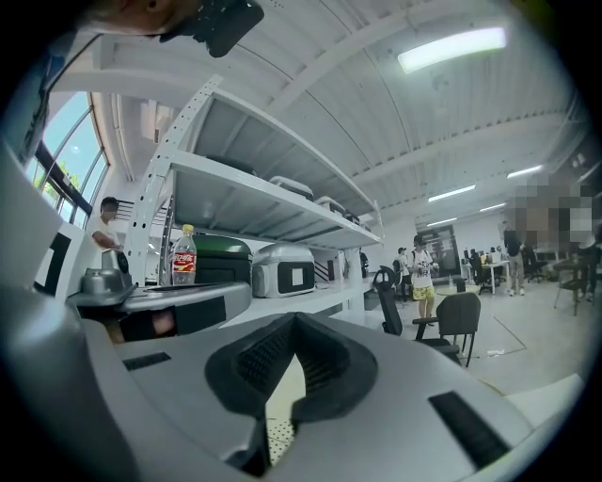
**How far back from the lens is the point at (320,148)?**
Around 1.857 metres.

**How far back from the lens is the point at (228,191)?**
Around 0.457 metres.

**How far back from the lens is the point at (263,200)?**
Around 0.544 metres.

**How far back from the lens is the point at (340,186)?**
Around 1.136 metres.

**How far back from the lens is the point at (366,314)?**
Around 1.435 metres.

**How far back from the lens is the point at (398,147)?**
Around 1.705 metres.

